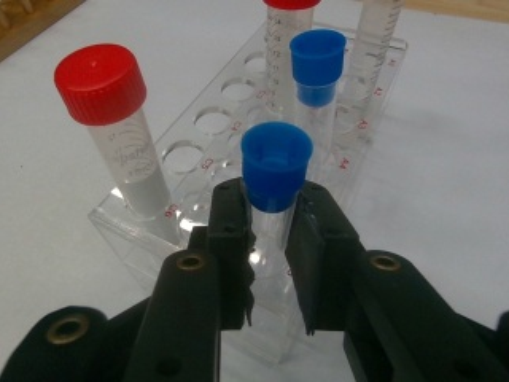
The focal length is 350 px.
How much is the width of the blue cap at (277, 147)? Report lengths in millimeters.
Answer:
12
How long is the blue cap at (277, 147)? Report lengths in millimeters.
Answer:
19
What's the z-distance of the blue cap at (277, 147) from the camera? Report lengths in millimeters.
Answer:
71
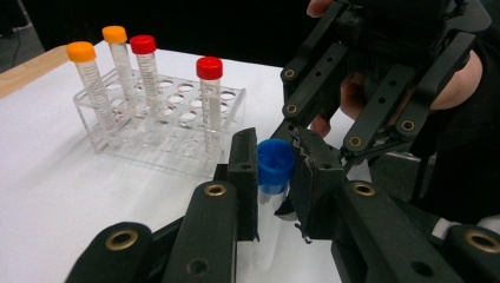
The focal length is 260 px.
How much is the width of the red screw cap at (209, 64)? Report lengths in millimeters.
Answer:
19
What's the z-distance of the blue-capped tube from the camera? Report lengths in millimeters.
Answer:
100
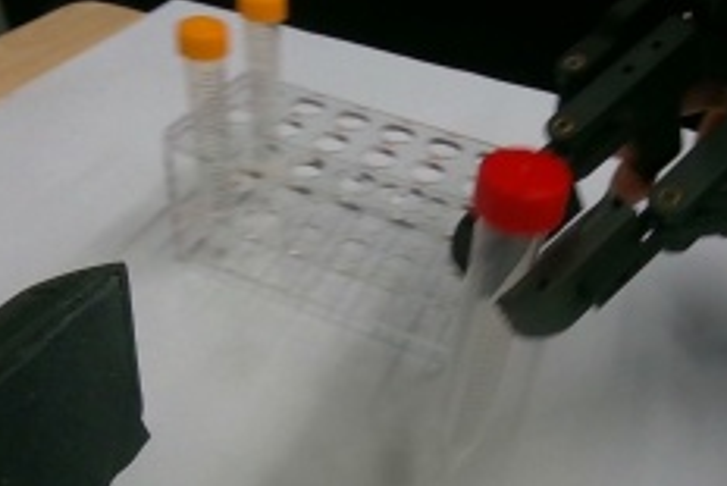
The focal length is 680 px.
How much is the width of the red cap? Report lengths in millimeters.
Answer:
21
What's the z-distance of the red cap from the camera? Report lengths in millimeters.
Answer:
152
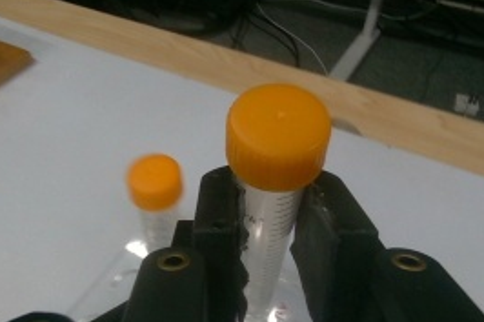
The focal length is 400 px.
How much is the width of the cap at (155, 186)? Report lengths in millimeters.
Answer:
20
What's the z-distance of the cap at (155, 186) from the camera? Report lengths in millimeters.
Answer:
144
